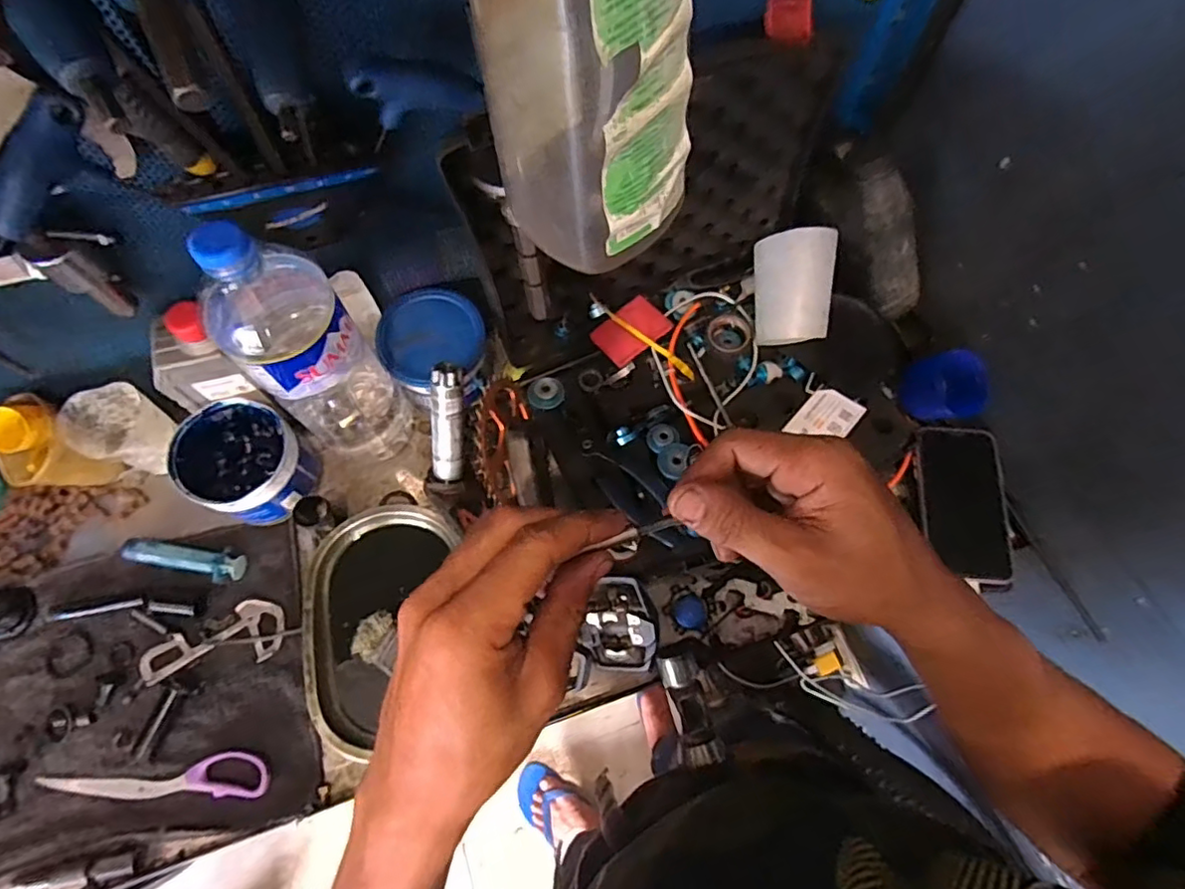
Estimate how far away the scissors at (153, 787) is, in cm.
51.0
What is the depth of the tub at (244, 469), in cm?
56.7
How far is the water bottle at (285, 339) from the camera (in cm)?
49.4
